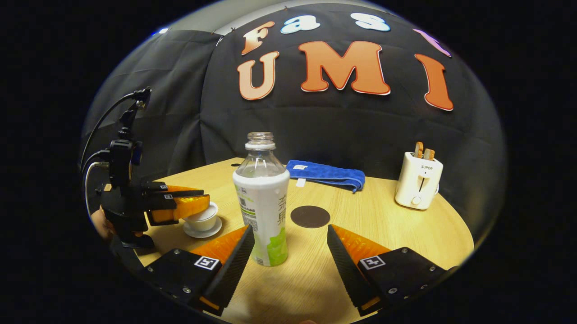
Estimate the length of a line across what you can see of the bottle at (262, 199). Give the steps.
Real span ≈ 4.8 cm
Opposite edges: (238, 199), (286, 199)
Apparent span = 286 - 238 = 48 px
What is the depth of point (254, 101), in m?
0.623
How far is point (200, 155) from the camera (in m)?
0.825
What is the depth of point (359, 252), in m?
0.083
